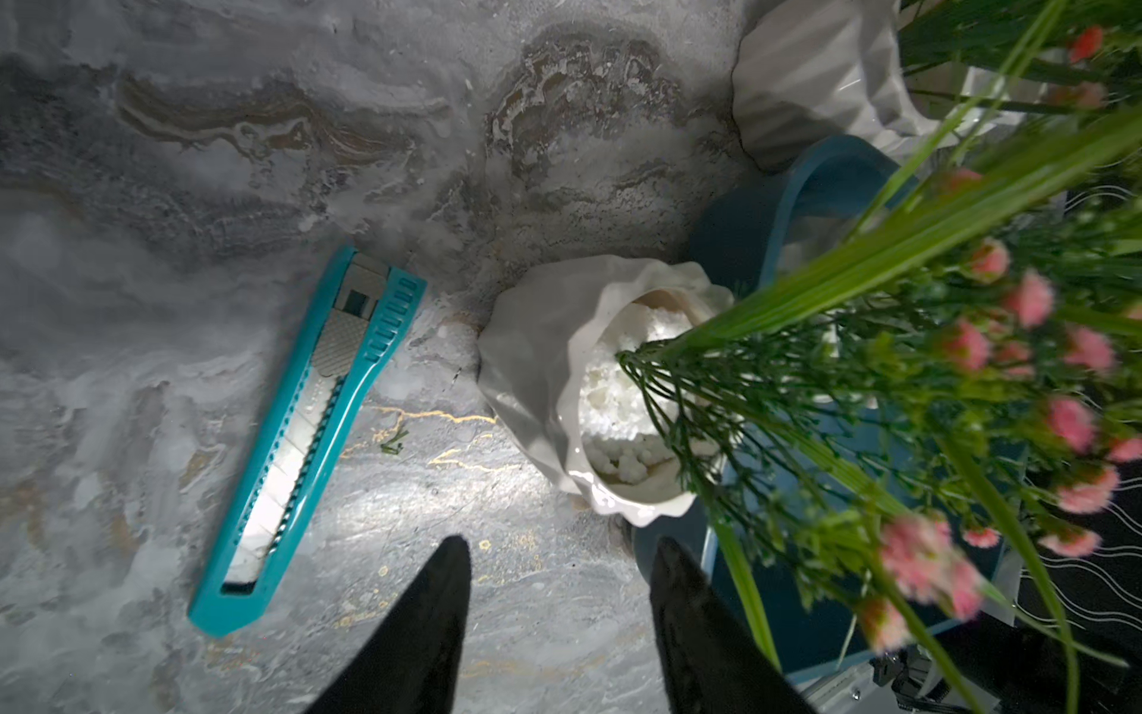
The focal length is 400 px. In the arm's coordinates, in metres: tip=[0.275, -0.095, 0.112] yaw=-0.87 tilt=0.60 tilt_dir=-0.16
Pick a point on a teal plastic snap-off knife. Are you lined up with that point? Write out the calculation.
Teal plastic snap-off knife: at (366, 301)
Spot straight below the gripper: (464, 438)
Offset right in the image ≈ -0.039 m
Offset up in the image ≈ 0.059 m
Image right, in the arm's axes = (cos(yaw), sin(yaw)) = (cos(-0.87), sin(-0.87)) = (0.645, -0.764)
Image up, in the arm's axes = (-sin(yaw), cos(yaw)) = (0.764, 0.645)
Move = offset right * image right + offset up * image up = -0.039 * (0.645, -0.764) + 0.059 * (0.764, 0.645) = (0.020, 0.068) m
New position = tip + move = (0.275, -0.095) + (0.020, 0.068) = (0.295, -0.027) m
Length of the move = sqrt(0.020^2 + 0.068^2) = 0.071 m
Lined up (within 0.02 m)? 0.071 >= 0.02, so no
